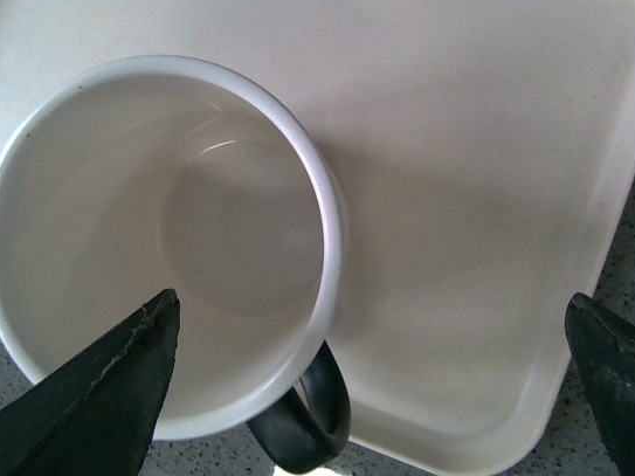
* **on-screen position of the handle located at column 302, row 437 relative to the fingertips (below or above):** below
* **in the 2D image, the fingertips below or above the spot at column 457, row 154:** below
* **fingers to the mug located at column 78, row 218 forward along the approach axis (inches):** 1.7
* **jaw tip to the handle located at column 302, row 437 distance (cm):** 4.9
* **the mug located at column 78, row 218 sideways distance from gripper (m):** left by 0.087
